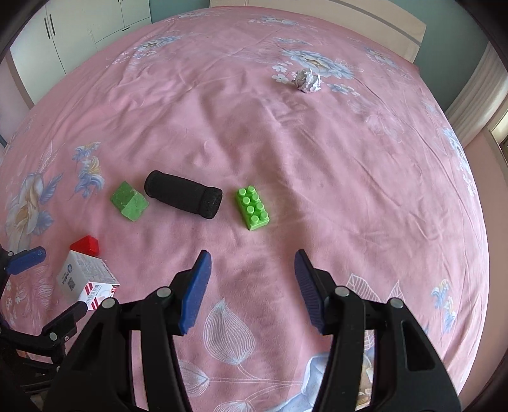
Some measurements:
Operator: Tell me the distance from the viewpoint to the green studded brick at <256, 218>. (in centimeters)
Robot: 19 cm
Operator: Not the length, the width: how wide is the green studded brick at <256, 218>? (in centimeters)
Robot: 2 cm
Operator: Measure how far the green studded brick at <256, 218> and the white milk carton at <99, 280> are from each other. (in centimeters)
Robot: 17 cm
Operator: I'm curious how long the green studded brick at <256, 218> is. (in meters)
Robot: 0.04 m
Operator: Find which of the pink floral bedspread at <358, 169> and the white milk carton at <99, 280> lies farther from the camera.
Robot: the pink floral bedspread
